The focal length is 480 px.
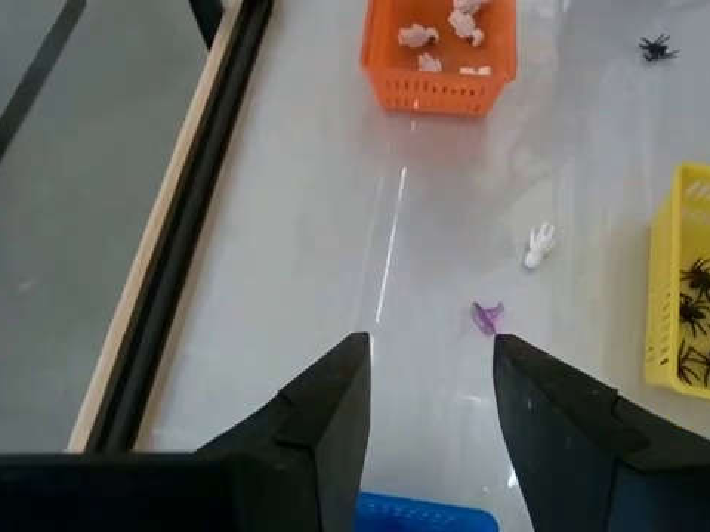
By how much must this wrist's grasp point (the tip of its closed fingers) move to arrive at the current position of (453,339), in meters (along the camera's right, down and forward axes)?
(0.049, 0.030, 0.213)

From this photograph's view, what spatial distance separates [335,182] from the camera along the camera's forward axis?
375mm

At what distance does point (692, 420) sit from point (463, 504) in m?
0.16

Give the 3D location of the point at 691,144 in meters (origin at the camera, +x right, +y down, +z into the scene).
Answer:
(0.271, -0.099, 0.365)

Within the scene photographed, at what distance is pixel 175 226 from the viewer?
1.171 ft

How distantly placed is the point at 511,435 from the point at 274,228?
294 millimetres

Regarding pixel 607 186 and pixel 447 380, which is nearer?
pixel 447 380

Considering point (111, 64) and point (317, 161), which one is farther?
point (111, 64)

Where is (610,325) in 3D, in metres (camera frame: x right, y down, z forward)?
(0.175, 0.041, 0.316)

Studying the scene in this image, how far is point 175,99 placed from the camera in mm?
1509

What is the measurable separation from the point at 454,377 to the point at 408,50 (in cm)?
28.2

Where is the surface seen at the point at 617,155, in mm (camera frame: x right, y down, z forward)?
(209, -88, 366)

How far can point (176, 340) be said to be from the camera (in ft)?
1.10

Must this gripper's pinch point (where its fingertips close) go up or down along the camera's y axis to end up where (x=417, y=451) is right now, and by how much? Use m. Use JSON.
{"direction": "down", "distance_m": 0.096}

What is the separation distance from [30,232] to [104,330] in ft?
1.28

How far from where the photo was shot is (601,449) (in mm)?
59

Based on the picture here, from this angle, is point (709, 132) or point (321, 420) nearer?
point (321, 420)

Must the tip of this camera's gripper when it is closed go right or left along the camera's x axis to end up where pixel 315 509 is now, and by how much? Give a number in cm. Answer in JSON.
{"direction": "left", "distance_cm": 2.3}

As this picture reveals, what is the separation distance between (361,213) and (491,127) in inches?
5.15

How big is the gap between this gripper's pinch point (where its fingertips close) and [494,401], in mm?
219

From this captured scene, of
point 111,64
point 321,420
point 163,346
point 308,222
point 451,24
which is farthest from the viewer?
point 111,64

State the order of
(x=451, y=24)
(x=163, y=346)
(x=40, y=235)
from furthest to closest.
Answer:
(x=40, y=235) → (x=451, y=24) → (x=163, y=346)

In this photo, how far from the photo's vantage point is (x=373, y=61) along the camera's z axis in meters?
0.37

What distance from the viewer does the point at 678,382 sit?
0.25 metres

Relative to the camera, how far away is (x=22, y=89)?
1.58m

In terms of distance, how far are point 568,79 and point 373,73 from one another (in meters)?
0.18

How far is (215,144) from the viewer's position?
379 mm
